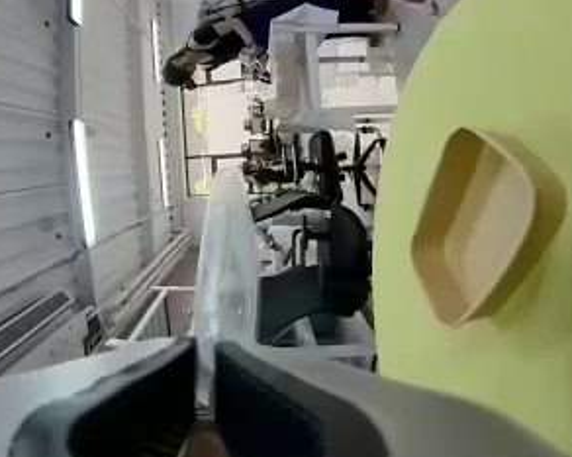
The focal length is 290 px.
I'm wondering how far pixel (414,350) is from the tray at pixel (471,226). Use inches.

8.6 inches

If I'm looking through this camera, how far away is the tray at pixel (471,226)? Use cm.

30.0 centimeters

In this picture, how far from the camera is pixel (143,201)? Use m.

4.606 meters

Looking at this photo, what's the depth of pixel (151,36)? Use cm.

412.5 centimeters

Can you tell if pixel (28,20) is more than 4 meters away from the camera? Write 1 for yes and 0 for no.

0

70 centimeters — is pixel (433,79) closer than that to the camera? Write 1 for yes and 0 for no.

1

